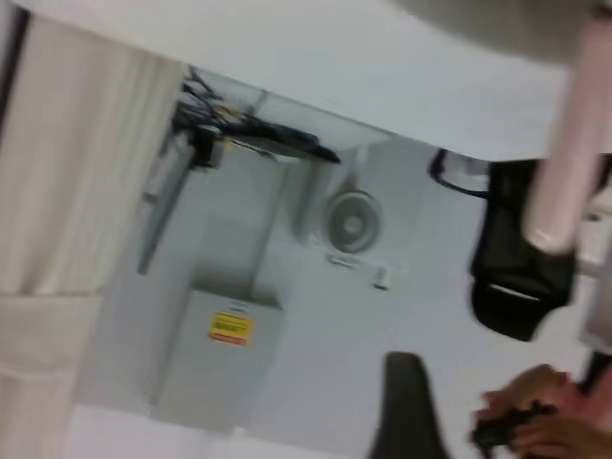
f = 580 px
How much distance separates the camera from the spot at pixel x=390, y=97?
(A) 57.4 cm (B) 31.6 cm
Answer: A
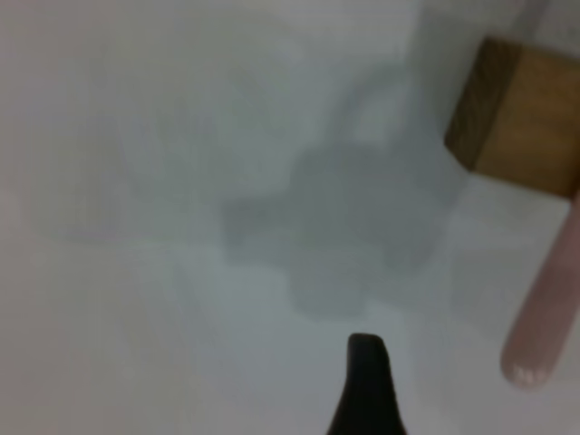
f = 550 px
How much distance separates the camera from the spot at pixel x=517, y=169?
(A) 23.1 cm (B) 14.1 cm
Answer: B
